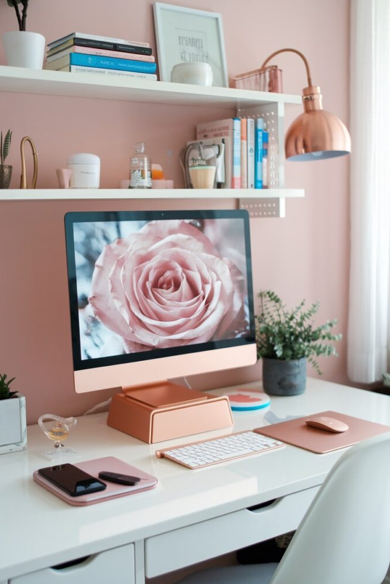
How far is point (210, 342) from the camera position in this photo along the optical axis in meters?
1.85

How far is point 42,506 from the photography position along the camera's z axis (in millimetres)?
1274

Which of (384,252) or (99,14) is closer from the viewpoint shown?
(99,14)

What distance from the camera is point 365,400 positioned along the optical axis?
200 cm

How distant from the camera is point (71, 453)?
1566 millimetres

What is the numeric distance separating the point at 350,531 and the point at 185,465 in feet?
1.42

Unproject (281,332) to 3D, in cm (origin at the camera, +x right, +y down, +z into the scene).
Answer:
(27, 13, 210)

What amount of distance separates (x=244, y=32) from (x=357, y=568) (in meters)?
1.67

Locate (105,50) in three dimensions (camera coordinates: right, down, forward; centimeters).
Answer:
(-22, -60, 166)

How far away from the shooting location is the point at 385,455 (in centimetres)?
113

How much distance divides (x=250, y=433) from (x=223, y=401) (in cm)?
12

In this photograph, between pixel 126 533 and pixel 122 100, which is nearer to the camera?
pixel 126 533

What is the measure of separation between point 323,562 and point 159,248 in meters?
0.90

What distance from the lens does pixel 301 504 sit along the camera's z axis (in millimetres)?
1410

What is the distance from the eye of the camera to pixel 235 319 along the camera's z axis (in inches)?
74.9

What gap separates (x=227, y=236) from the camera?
1894 millimetres

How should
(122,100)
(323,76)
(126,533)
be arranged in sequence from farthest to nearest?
(323,76) → (122,100) → (126,533)

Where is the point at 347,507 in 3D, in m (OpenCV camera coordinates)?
(0.26, 0.36, 1.12)

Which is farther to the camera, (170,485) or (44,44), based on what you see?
(44,44)

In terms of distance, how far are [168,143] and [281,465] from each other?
1051 mm

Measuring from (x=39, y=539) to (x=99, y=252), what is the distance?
736mm

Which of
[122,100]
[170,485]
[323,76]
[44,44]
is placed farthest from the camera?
[323,76]

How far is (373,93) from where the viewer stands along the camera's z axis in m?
2.37
